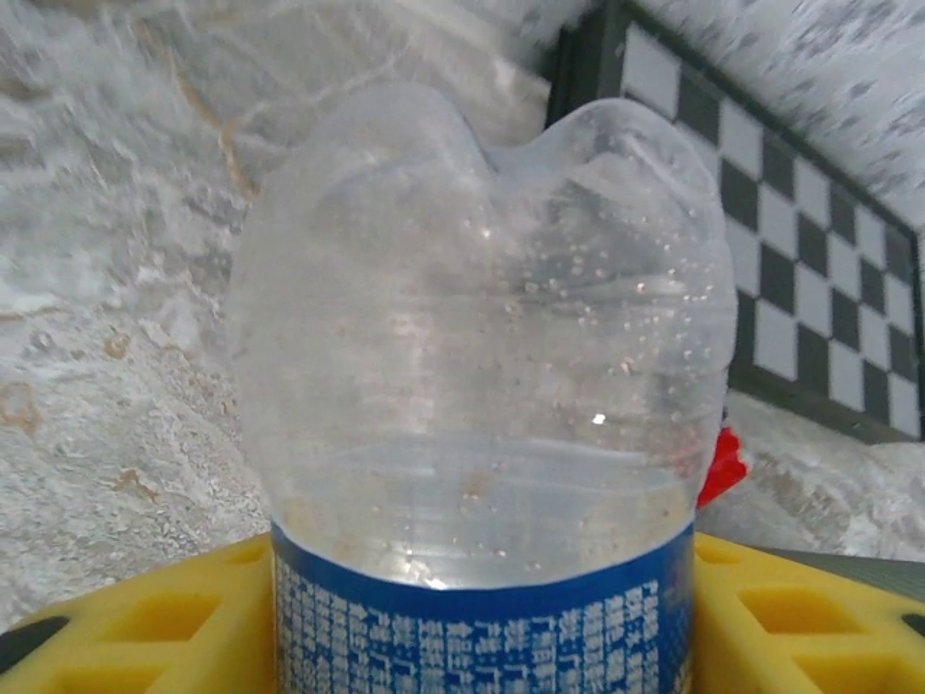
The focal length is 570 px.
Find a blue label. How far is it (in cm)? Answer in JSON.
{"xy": [609, 629], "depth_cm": 5.7}
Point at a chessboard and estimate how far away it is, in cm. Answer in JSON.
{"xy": [824, 259], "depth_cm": 37.9}
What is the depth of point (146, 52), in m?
0.214
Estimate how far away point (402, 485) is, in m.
0.063
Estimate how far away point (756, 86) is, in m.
0.365
